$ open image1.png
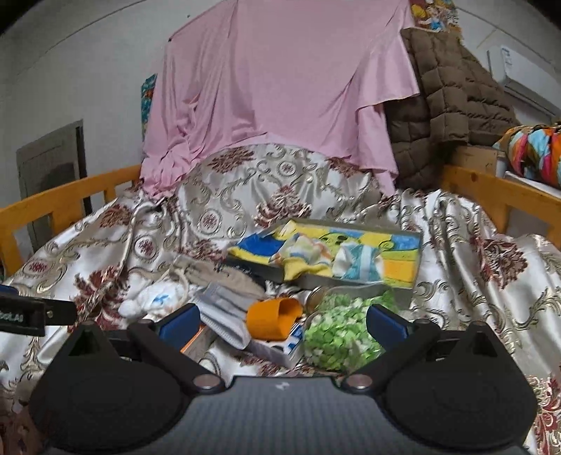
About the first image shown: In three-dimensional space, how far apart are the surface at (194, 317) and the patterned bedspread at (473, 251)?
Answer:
~18.4 in
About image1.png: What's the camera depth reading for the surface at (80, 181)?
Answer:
~21.9 in
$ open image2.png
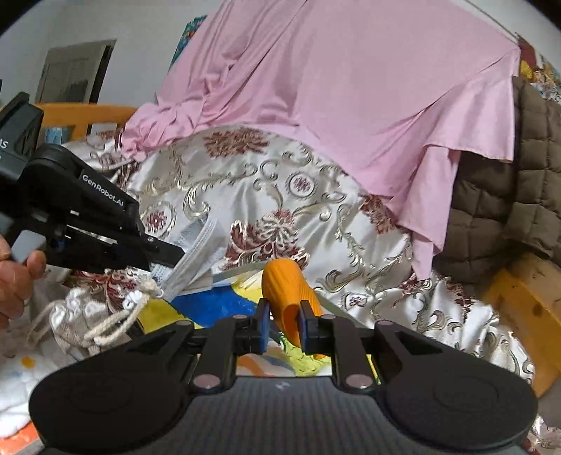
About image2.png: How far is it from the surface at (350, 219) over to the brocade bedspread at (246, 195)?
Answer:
~8.0 in
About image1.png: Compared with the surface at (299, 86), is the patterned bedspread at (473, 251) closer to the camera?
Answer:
yes
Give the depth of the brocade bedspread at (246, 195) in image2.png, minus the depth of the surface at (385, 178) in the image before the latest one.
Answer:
-12.4 in
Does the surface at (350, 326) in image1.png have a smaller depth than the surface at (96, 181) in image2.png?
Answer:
no
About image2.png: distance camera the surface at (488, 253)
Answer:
~18.4 in
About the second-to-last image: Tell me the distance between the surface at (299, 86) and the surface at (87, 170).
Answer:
~52.0 in
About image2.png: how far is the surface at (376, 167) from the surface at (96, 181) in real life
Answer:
~32.2 in
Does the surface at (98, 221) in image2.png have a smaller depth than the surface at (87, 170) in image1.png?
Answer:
yes
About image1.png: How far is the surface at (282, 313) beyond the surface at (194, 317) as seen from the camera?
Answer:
~7.8 in
